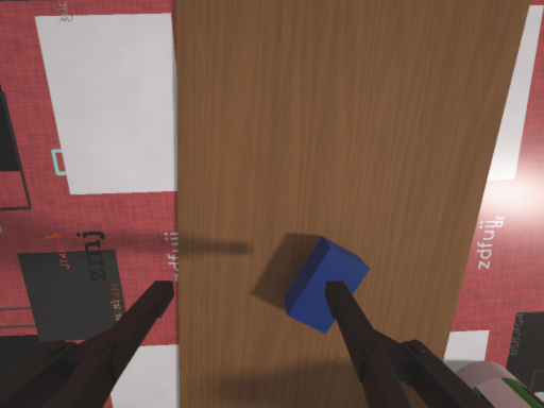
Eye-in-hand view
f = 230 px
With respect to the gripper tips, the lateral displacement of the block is 3.8 cm right.
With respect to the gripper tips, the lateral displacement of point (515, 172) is 18.1 cm right.
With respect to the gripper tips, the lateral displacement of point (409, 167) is 10.5 cm right.
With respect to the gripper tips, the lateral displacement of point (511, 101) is 16.9 cm right.
